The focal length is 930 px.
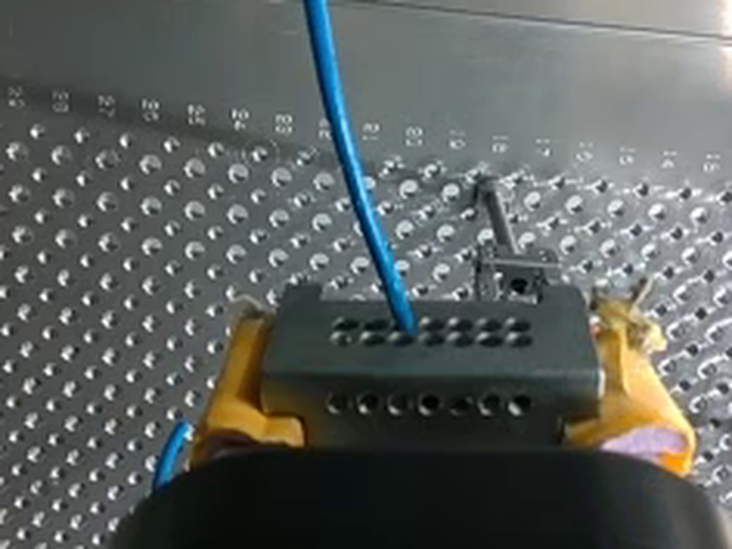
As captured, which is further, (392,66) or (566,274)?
(566,274)

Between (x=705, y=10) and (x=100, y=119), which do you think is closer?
(x=705, y=10)

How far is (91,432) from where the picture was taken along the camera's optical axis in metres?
0.494

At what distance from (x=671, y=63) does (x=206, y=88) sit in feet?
0.690

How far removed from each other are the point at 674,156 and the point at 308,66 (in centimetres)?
17.4

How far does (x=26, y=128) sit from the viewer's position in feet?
1.440

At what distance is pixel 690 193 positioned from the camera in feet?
1.425

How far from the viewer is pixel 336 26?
1.362 ft

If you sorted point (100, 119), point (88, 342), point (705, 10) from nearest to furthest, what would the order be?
point (705, 10) → point (100, 119) → point (88, 342)

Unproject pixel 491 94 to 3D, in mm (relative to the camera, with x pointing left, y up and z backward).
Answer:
(-57, 82, -422)

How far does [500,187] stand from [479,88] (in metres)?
0.048

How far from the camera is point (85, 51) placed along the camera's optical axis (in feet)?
1.395

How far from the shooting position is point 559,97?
422 millimetres

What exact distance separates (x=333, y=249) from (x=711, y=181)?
183 millimetres

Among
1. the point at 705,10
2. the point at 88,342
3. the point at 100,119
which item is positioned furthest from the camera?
the point at 88,342

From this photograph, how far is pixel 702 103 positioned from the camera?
1.374ft

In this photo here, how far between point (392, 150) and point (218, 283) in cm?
10.8

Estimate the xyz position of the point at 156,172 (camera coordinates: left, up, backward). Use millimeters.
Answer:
(97, 48, -443)

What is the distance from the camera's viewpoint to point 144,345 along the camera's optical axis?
0.475 meters

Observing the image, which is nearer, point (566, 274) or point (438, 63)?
point (438, 63)

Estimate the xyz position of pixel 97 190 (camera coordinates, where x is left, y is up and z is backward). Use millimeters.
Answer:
(125, 39, -447)

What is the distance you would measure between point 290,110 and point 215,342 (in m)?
0.125

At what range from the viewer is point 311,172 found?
439mm
